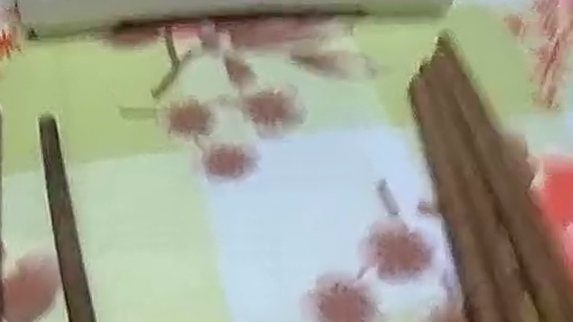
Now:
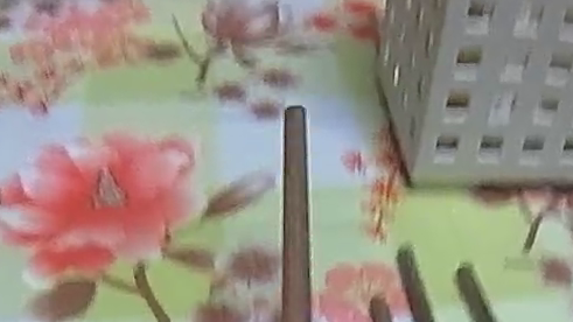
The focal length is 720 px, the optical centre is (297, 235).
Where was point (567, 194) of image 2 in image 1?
[233, 26]
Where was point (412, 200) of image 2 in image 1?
[30, 52]
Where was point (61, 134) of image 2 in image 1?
out of view
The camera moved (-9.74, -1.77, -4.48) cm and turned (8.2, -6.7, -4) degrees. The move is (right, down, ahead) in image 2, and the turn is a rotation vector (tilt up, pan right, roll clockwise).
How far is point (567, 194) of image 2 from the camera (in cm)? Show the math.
Match in image 1: (233, 26)
Lens distortion: too large to triangulate
Estimated depth ≈ 27.5 cm
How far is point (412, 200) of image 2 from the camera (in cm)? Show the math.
Match in image 1: (30, 52)
Lens distortion: too large to triangulate
Estimated depth ≈ 26.5 cm
